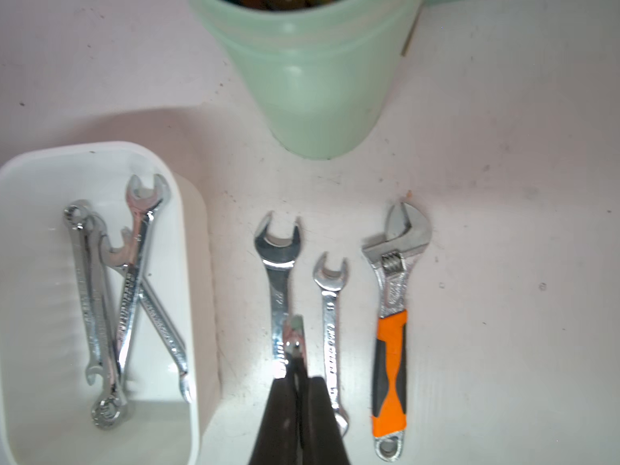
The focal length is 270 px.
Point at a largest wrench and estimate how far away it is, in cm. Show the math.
Pixel: (393, 256)
Edge pixels: (372, 426), (402, 202)
Span in pixels = √((402 - 372)² + (426 - 202)²) = 226 px
Real span ≈ 18.2 cm
Distance = focal length × real span / span in pixels = 270 × 18.2 / 226 = 21.7 cm
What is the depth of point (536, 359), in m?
0.224
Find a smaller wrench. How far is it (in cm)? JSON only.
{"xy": [145, 201], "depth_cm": 25.5}
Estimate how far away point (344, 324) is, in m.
0.240
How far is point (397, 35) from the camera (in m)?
0.110
